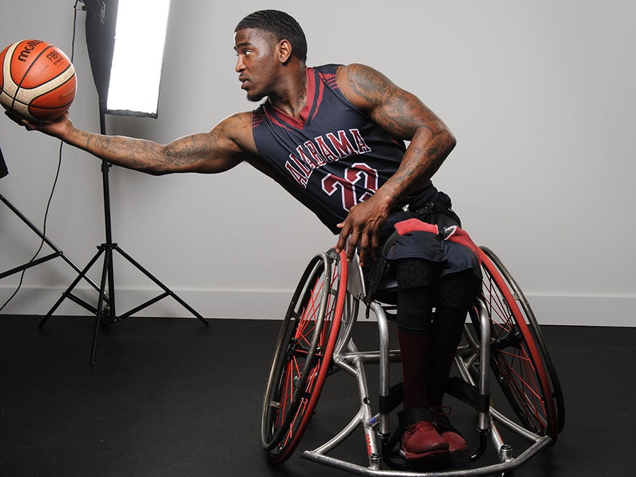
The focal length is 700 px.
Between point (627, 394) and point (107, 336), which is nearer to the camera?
point (627, 394)

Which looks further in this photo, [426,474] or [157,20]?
[157,20]

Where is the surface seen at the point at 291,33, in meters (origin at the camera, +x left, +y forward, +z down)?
(0.08, 2.16, -0.63)

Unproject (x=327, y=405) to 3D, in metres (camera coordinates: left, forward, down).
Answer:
(-0.03, 2.53, 0.60)

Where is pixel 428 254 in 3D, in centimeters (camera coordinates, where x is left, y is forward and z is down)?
(-29, 182, 4)

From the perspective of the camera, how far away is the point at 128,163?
2.21 meters

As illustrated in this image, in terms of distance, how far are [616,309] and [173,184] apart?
2265mm

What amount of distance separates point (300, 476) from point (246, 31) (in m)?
1.33

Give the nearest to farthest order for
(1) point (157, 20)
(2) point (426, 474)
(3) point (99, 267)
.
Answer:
(2) point (426, 474) → (1) point (157, 20) → (3) point (99, 267)

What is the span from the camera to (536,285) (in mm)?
3440

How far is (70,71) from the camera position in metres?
2.00

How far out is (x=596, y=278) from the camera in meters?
3.41

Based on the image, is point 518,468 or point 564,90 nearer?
point 518,468

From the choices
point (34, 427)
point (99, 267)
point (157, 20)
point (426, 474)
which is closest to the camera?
point (426, 474)

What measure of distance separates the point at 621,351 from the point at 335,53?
1878 millimetres

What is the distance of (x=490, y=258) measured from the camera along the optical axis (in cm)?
214

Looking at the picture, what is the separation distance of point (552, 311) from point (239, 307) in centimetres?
156

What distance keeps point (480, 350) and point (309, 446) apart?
72 cm

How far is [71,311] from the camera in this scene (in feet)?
12.0

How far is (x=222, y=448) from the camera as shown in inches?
85.9

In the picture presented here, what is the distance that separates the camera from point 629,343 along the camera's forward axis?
3.14m

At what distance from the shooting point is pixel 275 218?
3509mm

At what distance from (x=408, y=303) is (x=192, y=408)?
40.6 inches
